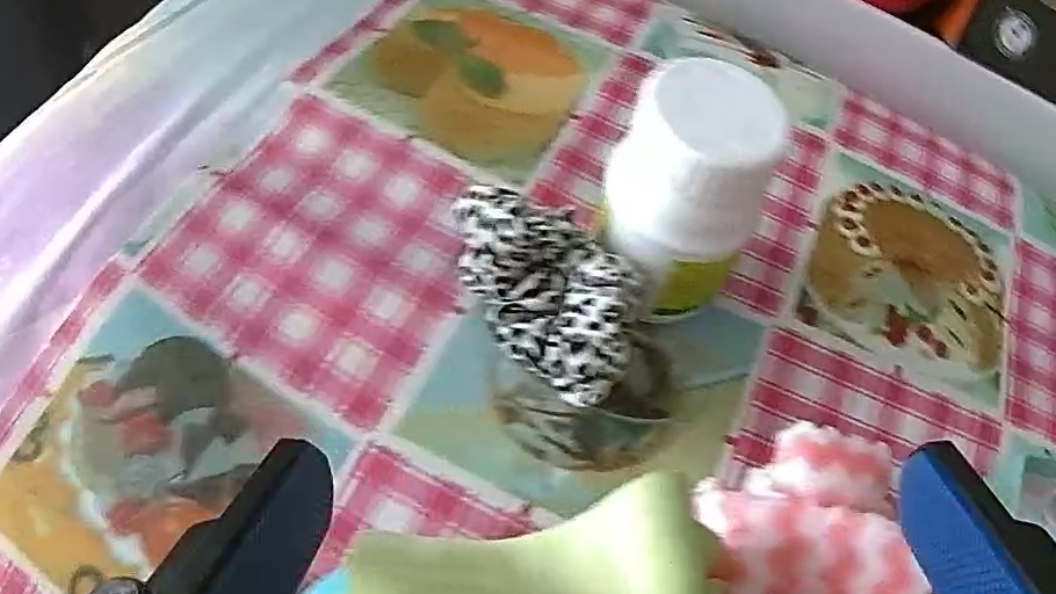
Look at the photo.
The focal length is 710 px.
**What does the black-and-white scrunchie at pixel (558, 296) measure lengthwise?**
around 8.0 cm

**How wide do my fingers need to spread to hold the black-and-white scrunchie at pixel (558, 296)?**
around 5.0 cm

**the white pill bottle at pixel (687, 176) vs the black-and-white scrunchie at pixel (558, 296), which is further away**
the black-and-white scrunchie

**The black-and-white scrunchie at pixel (558, 296) to the white pill bottle at pixel (687, 176), how far?**
around 6.9 cm

